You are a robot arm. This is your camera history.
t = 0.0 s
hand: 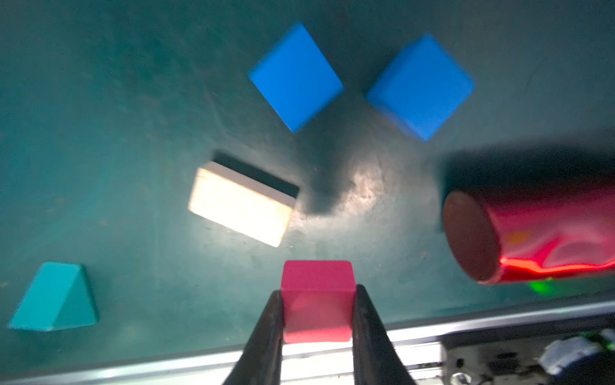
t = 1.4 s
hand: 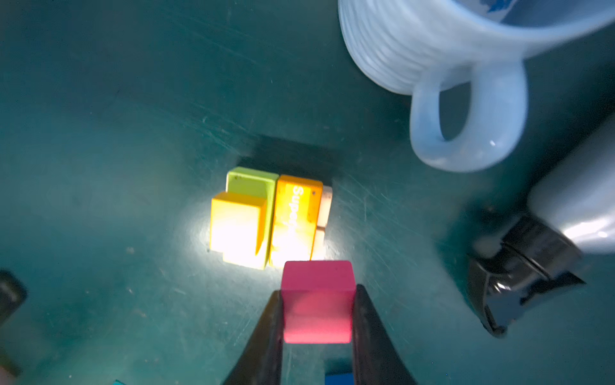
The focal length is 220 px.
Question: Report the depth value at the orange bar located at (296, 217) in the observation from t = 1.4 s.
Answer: 13.8 cm

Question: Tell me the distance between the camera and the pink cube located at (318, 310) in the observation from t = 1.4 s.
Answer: 8.7 cm

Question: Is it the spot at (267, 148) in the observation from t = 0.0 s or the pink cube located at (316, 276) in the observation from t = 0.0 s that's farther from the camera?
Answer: The spot at (267, 148) in the observation from t = 0.0 s

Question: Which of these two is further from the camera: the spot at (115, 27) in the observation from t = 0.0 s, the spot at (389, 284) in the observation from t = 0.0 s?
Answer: The spot at (389, 284) in the observation from t = 0.0 s

